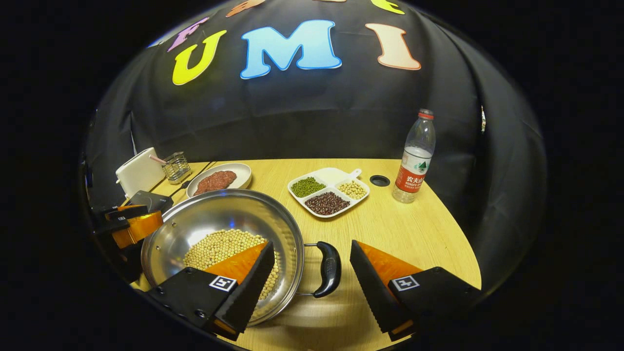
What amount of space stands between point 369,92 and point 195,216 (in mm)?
617

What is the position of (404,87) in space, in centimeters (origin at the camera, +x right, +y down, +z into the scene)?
(32.2, -36.8, 38.5)

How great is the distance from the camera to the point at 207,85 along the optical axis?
16.38 inches

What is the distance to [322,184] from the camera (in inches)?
15.12

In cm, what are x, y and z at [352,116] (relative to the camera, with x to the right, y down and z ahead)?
(13.4, -24.3, 47.9)

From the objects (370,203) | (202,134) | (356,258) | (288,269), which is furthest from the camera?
(202,134)

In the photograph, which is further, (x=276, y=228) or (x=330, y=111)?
(x=330, y=111)

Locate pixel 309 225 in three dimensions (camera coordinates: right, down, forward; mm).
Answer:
(-6, 99, 280)

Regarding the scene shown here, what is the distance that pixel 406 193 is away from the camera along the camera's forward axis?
0.982 feet

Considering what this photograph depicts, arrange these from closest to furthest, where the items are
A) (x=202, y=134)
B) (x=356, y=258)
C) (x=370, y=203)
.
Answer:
1. (x=356, y=258)
2. (x=370, y=203)
3. (x=202, y=134)

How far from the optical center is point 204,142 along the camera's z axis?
0.584 metres

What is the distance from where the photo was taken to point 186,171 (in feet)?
1.483

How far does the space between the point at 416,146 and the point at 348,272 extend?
0.274 m

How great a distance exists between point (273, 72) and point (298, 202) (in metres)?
0.491

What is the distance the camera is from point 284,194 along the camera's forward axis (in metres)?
0.374

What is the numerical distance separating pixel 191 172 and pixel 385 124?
0.762 metres

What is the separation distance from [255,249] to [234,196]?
0.167 m

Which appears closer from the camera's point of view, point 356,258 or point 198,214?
point 356,258

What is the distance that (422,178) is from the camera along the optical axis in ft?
0.887

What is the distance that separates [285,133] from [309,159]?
140 millimetres

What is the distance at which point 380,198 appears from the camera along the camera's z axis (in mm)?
337

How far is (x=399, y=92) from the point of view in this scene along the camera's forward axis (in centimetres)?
40.2

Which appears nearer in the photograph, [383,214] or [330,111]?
[383,214]
